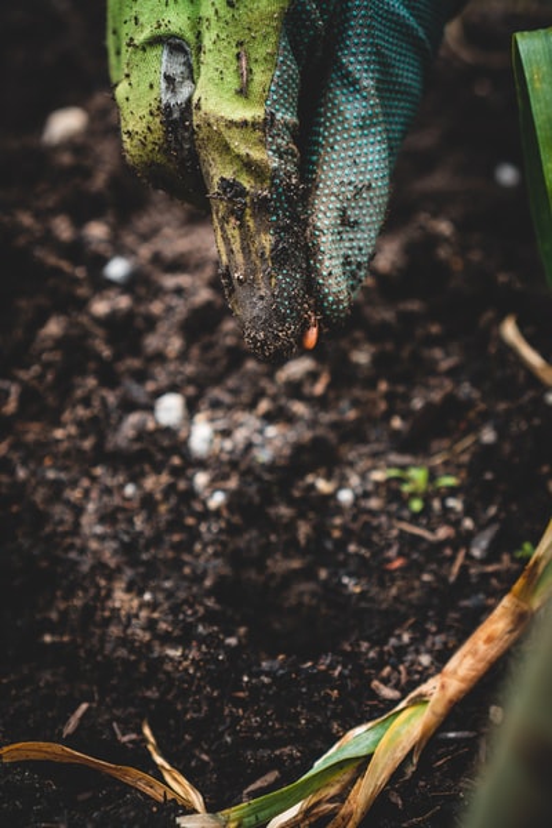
the green leaf @ [309, 780] or the green sprout in soil @ [420, 485] farther away = the green sprout in soil
point [468, 100] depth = 30 cm
point [232, 127] depth (from camera) = 16 cm
point-to-point distance the green leaf @ [309, 780]–the green sprout in soil @ [420, 485] = 9 cm
point [468, 100] to point [287, 614] straight line = 21 cm
point [255, 336] or point [287, 614] farther away = point [287, 614]
3D dist point [255, 336] to point [232, 127] = 4 cm
